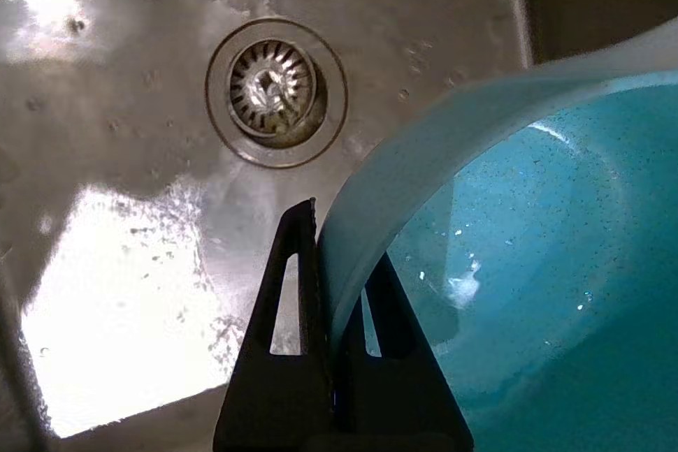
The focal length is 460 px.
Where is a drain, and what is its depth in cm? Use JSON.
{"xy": [276, 83], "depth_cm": 36.1}
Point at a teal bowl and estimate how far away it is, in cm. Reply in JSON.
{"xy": [549, 233], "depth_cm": 14.0}
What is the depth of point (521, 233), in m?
0.14
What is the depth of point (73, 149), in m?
0.33
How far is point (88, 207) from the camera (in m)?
0.33
